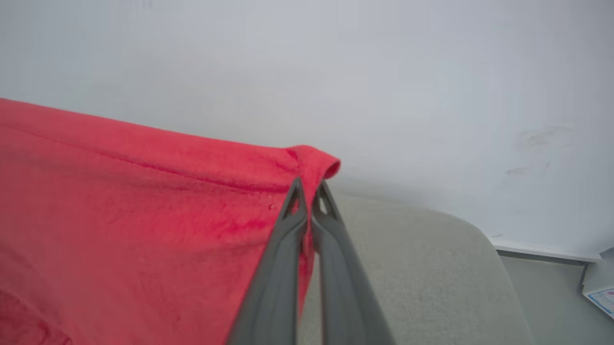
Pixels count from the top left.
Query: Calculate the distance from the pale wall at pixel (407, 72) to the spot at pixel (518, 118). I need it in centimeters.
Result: Approx. 23.4 centimeters.
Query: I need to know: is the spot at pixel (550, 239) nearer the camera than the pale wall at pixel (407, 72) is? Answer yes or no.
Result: No.
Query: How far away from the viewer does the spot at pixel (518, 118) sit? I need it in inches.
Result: Approx. 16.6 inches.
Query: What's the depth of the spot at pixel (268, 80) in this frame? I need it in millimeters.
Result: Approx. 438 millimeters.
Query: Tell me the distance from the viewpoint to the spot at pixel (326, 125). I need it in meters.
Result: Approx. 0.488 meters.
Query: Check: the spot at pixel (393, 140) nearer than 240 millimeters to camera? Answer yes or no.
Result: No.
